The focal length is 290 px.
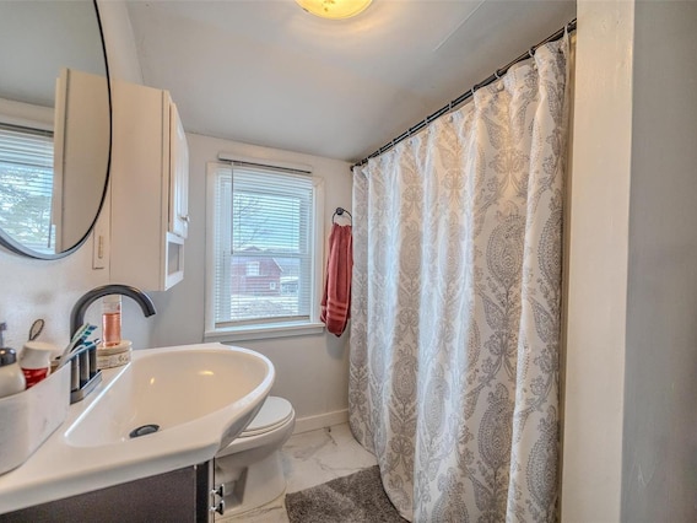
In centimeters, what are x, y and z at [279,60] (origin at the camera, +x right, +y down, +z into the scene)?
(-31, -90, 132)

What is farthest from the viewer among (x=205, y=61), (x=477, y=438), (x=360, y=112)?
(x=360, y=112)

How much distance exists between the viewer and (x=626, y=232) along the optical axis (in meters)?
0.61

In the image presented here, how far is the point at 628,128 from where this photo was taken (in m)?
0.62

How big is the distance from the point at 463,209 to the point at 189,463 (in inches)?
44.0

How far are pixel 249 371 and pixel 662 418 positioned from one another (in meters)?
1.14

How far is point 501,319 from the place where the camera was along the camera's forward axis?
39.8 inches

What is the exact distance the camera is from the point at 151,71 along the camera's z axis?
54.0 inches

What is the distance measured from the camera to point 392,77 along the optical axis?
139 cm

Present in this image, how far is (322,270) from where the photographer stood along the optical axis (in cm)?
221

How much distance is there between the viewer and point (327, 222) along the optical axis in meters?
2.20

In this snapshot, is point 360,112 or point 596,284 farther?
point 360,112

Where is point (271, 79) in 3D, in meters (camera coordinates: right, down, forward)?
(-0.37, -0.88, 1.43)

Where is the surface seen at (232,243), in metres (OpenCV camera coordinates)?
(-0.78, -0.12, 2.00)

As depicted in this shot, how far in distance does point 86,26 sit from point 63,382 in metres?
0.93

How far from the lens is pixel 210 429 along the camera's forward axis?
0.53 metres

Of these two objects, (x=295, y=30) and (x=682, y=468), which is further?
(x=295, y=30)

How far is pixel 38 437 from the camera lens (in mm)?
468

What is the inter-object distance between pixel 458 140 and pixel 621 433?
44.1 inches

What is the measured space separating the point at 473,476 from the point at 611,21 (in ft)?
4.59

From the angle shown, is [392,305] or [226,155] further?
[226,155]

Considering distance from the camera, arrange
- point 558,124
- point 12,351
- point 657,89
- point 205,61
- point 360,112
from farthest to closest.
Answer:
point 360,112 → point 205,61 → point 558,124 → point 657,89 → point 12,351

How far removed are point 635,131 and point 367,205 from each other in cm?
150
